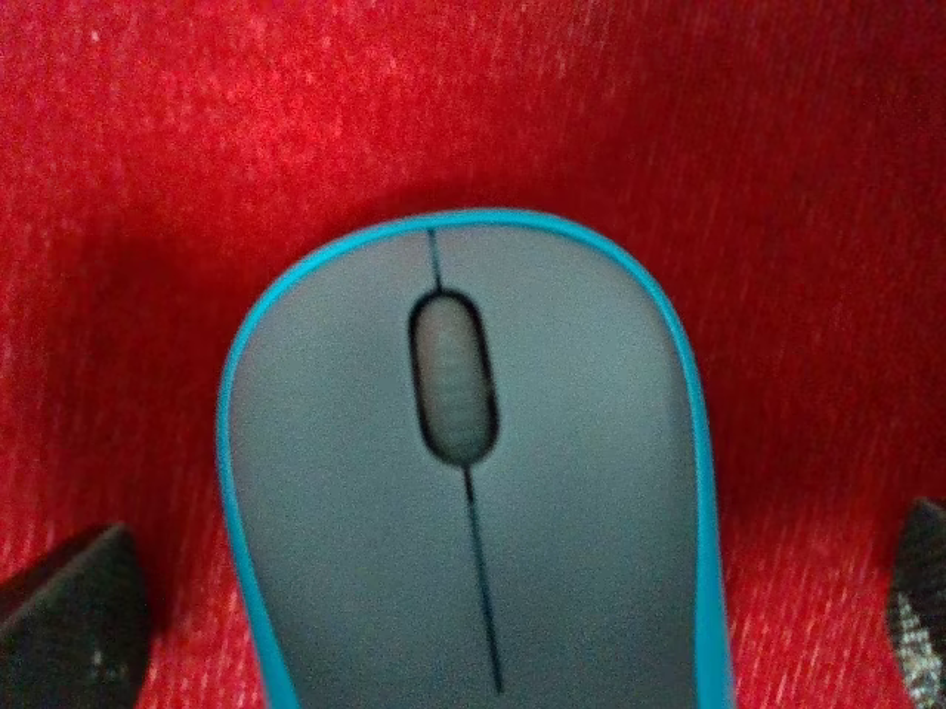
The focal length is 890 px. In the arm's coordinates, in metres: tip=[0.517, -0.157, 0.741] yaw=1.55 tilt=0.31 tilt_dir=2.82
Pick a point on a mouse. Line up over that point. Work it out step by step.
Mouse: pixel (464, 457)
Going straight down, the gripper lands at: (506, 578)
Error right in the image ≈ -0.007 m
Error up in the image ≈ 0.023 m
Image right, in the arm's axes = (cos(yaw), sin(yaw)) = (cos(1.55), sin(1.55)) = (0.021, 1.000)
Image up, in the arm's axes = (-sin(yaw), cos(yaw)) = (-1.000, 0.021)
Move = error right × image right + error up × image up = -0.007 × (0.021, 1.000) + 0.023 × (-1.000, 0.021) = (-0.023, -0.007) m
New position = tip + move = (0.517, -0.157) + (-0.023, -0.007) = (0.494, -0.164) m
Length of the move = √((-0.023)² + (-0.007)²) = 0.024 m
Lined up already (within 0.02 m)? 0.024 ≥ 0.02, so no
